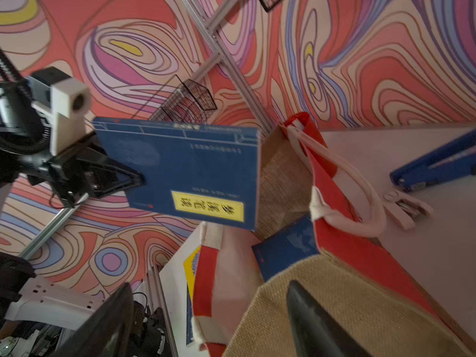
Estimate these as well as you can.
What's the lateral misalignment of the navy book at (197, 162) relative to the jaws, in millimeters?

Just about 16 mm to the left.

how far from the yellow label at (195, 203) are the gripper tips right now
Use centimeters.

16 cm, roughly.

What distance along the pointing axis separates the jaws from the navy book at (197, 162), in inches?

Looks like 6 in.

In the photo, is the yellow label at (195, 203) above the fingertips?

Yes.

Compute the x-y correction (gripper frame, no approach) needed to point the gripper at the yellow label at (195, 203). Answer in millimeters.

You'd move 21 mm to the left and 53 mm down.

